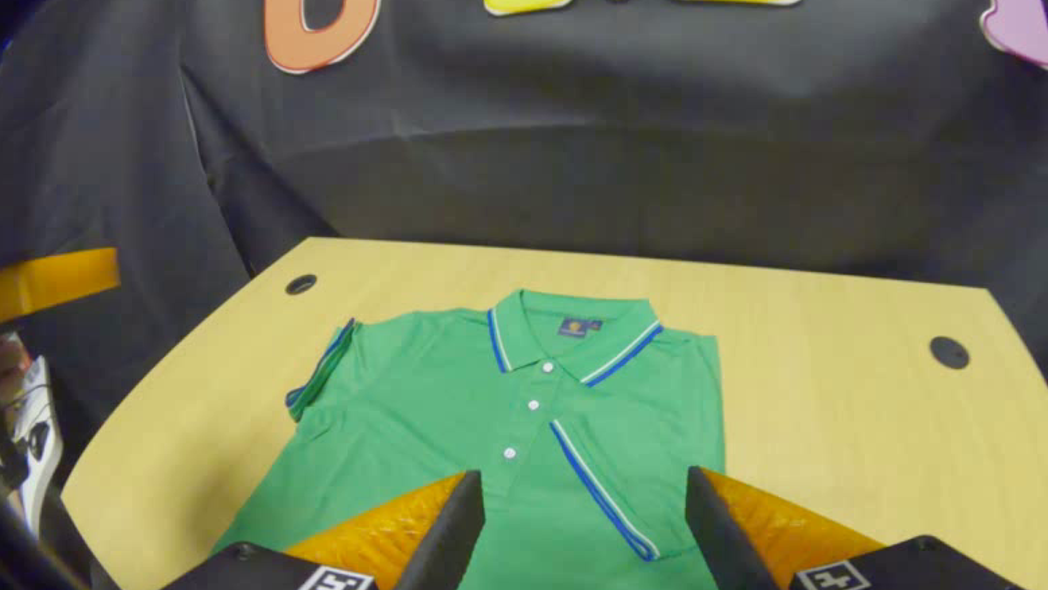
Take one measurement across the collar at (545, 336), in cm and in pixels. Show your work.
True span ≈ 15.5 cm
Edges: (489, 332), (644, 345)
Apparent span = √((644 - 489)² + (345 - 332)²) = 156 px
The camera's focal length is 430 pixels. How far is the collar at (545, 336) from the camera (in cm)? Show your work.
Depth = focal length × true span / apparent span = 430 × 15.5 / 156 = 42.7 cm
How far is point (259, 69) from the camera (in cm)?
48.8
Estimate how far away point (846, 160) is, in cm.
38.8
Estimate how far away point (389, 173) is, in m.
0.560
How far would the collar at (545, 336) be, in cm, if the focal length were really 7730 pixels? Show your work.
Depth = focal length × true span / apparent span = 7730 × 15.5 / 156 = 768.0 cm
